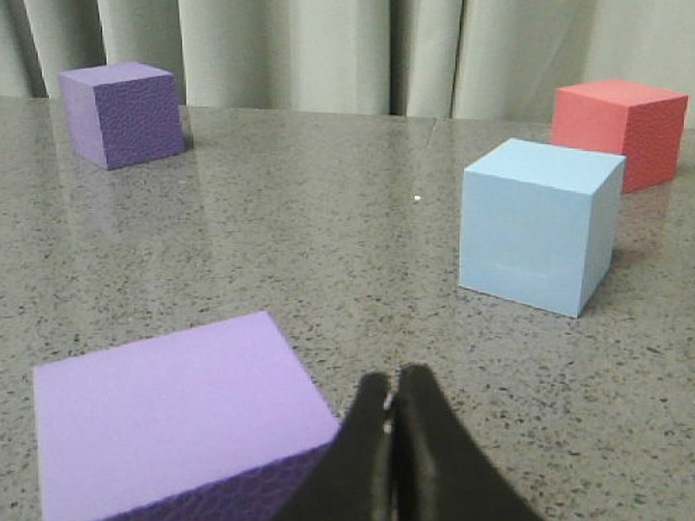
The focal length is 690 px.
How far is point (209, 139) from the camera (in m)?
0.560
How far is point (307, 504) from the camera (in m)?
0.076
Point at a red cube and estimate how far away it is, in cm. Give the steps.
Location: (621, 126)
Edge pixels: (553, 122), (679, 147)
Apparent size = √((679 - 553)² + (147 - 122)²) = 128 px
Real size ≈ 8.6 cm
Distance = focal length · real size / apparent size = 690 · 8.6 / 128 = 46.4 cm
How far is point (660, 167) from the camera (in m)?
0.471
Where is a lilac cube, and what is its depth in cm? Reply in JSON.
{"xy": [177, 434], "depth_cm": 15.3}
